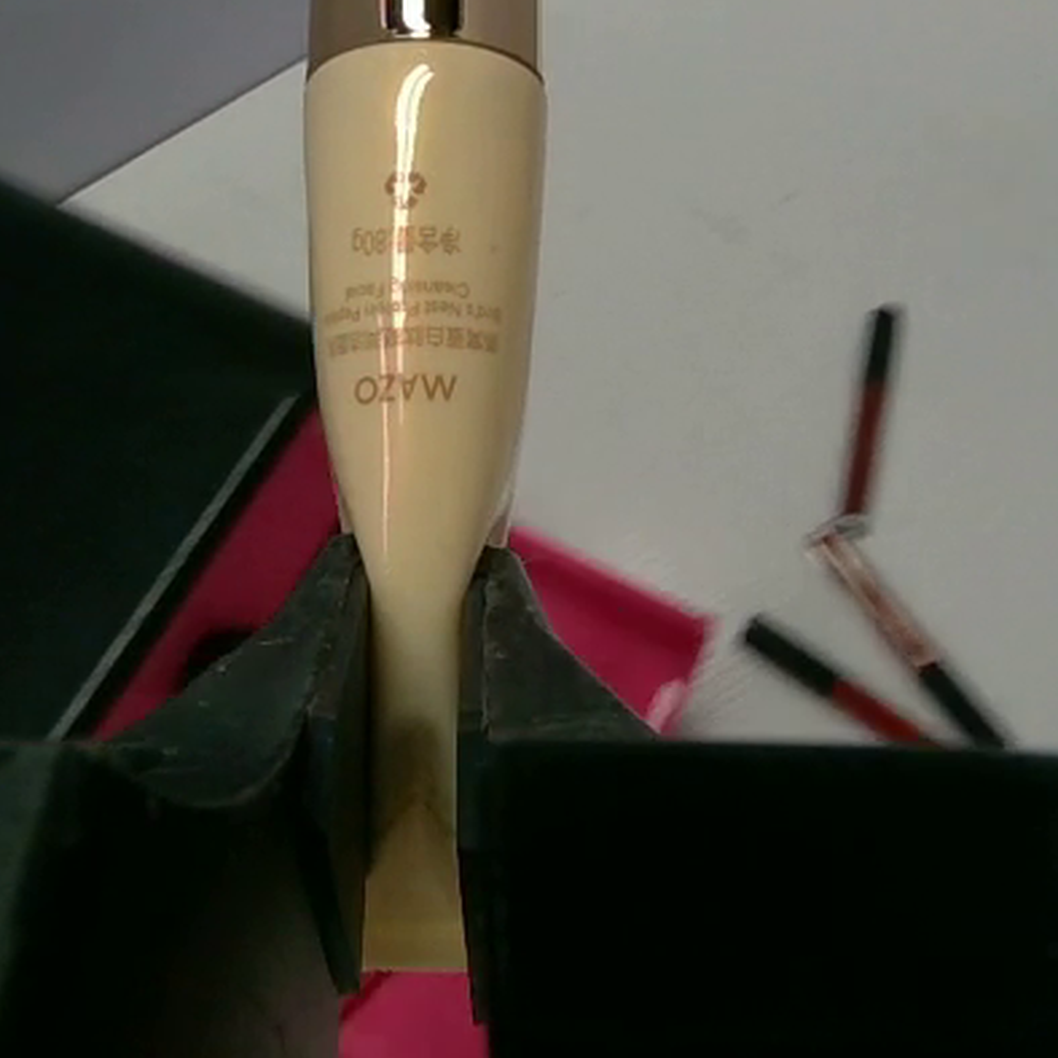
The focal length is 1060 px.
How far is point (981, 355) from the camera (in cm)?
44.9
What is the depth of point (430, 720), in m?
0.12
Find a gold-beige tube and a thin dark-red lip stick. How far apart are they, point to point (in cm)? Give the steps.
Gold-beige tube: at (425, 111), depth ≈ 12.8 cm
Thin dark-red lip stick: at (849, 567), depth ≈ 41.0 cm
Gap in the image plane ≈ 17.7 cm
Depth gap = 41.0 − 12.8 = 28.2 cm
Straight-line distance = √(gap in the image plane² + depth gap²) = √(17.7² + 28.2²) = 33.3 cm
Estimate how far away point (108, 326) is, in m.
0.28
